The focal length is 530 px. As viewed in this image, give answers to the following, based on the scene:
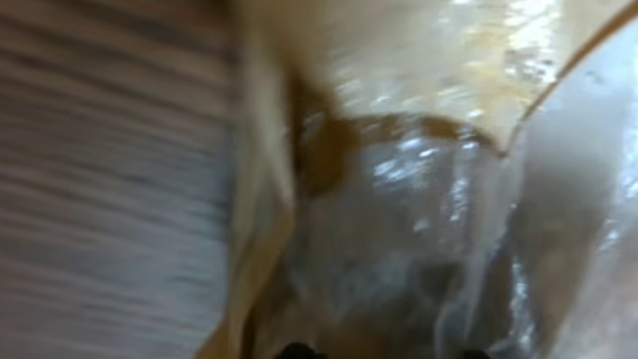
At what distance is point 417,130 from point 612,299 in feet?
0.23

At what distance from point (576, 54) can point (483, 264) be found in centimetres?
4.8

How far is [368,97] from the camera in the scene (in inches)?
4.02

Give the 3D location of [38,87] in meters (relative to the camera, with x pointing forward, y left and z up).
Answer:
(0.101, 0.049, 0.016)

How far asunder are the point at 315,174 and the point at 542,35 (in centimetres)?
5.1

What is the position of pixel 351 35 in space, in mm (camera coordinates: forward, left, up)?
(97, -6, 26)

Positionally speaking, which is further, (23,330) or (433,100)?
(23,330)

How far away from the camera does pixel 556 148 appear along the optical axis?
107 mm

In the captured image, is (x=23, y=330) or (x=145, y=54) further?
(x=23, y=330)

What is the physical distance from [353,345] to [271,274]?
23 mm

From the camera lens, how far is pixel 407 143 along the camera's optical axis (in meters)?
0.11

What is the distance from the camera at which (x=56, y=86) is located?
0.331 ft

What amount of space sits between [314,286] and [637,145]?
0.247ft

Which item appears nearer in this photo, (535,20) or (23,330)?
(535,20)

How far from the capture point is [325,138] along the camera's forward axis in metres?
0.10

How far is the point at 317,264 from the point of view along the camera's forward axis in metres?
0.11

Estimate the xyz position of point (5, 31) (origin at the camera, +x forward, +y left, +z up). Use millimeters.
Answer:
(97, 52, 25)

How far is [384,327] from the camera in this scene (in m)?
0.11

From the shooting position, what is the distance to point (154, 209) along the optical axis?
0.370 ft

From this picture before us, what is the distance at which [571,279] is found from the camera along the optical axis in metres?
0.12

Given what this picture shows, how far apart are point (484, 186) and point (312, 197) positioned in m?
0.04
